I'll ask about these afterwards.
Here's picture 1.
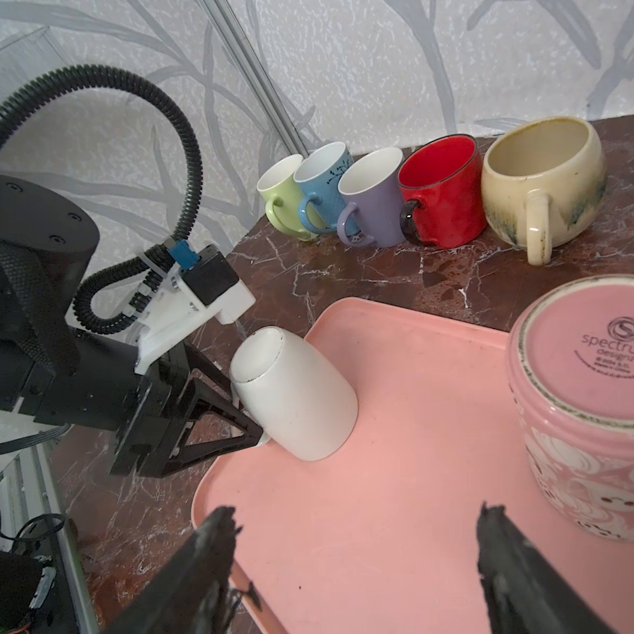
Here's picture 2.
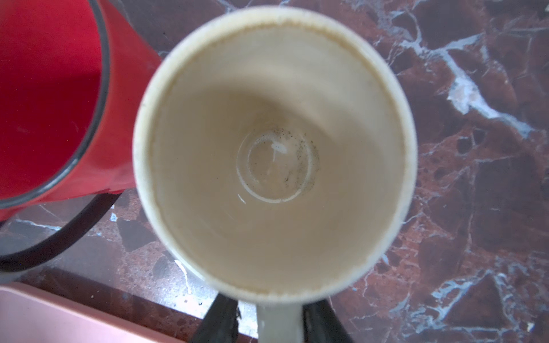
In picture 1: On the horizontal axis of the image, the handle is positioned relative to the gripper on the right.
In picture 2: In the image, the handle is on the left.
